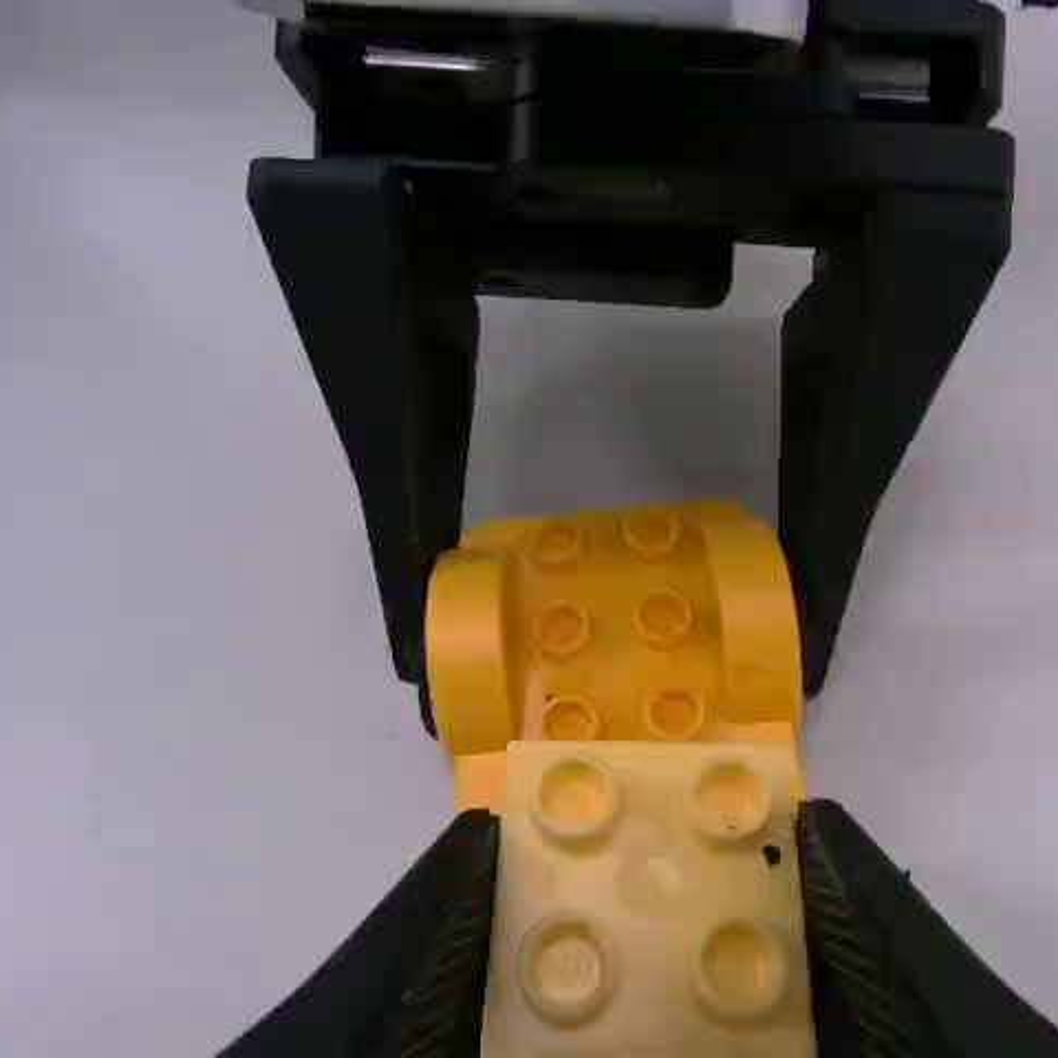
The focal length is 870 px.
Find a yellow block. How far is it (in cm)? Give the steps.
Position in the image: (640, 622)
Edge pixels: (426, 639), (793, 616)
Apparent size = sqrt((793 - 426)^2 + (639 - 616)^2) = 368 px
Real size: about 5.2 cm
Distance from the camera = focal length * real size / apparent size = 870 * 5.2 / 368 = 12.3 cm
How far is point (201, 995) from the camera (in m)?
0.132
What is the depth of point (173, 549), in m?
0.177
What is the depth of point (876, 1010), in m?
0.066
